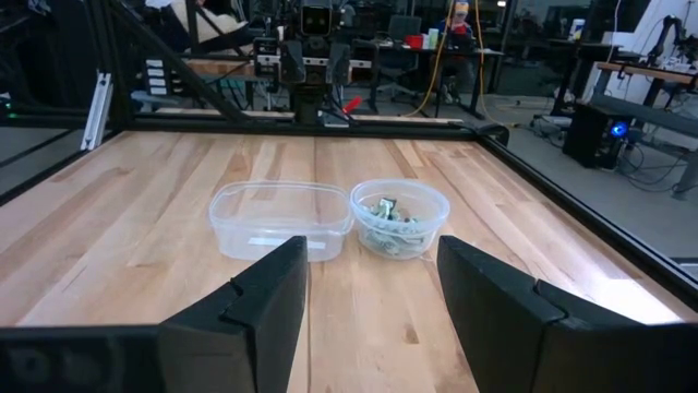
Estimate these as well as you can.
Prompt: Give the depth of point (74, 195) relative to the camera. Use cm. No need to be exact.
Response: 44 cm

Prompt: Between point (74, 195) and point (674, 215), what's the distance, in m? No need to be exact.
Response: 3.00 m

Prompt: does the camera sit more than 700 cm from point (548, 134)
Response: Nope

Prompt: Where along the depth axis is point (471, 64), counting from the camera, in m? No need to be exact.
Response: 3.57 m

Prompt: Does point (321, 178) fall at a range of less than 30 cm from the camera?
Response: Nope

